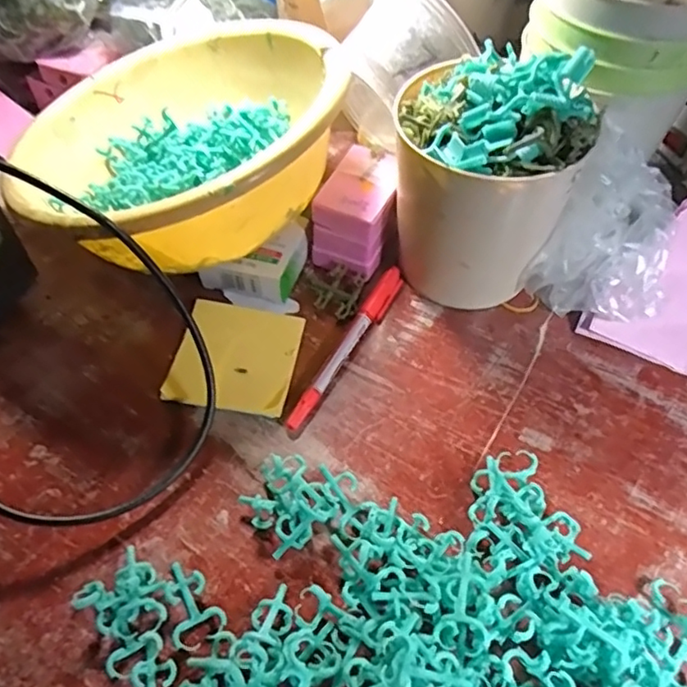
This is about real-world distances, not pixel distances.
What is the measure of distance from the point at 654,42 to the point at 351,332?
0.24 metres

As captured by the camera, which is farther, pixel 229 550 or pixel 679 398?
pixel 679 398

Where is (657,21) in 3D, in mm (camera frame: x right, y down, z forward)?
(167, -171, 311)

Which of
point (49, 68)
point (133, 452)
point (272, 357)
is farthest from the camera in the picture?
point (49, 68)

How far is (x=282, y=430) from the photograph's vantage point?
1.138 feet

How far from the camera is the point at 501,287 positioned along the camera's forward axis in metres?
0.39

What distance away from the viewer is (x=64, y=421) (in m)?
0.35

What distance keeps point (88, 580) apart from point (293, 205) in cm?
23.9

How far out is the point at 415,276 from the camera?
407 mm

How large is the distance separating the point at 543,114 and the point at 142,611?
0.32 meters

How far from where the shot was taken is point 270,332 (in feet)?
1.27

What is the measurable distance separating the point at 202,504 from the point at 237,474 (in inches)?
0.97

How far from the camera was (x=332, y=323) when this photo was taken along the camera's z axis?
394 mm

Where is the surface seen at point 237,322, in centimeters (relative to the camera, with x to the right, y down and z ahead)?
(-7.1, -1.4, 39.3)

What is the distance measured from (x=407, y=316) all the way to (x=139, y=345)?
0.586 feet

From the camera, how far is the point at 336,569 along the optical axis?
0.976 ft

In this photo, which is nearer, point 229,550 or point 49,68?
point 229,550

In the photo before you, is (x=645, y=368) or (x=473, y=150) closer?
(x=473, y=150)

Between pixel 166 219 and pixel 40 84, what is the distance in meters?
0.31

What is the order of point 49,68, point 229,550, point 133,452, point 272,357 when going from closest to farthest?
point 229,550, point 133,452, point 272,357, point 49,68

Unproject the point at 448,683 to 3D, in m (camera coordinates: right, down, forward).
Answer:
(0.045, 0.145, 0.247)

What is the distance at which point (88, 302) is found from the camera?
0.40 m

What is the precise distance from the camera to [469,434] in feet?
1.13
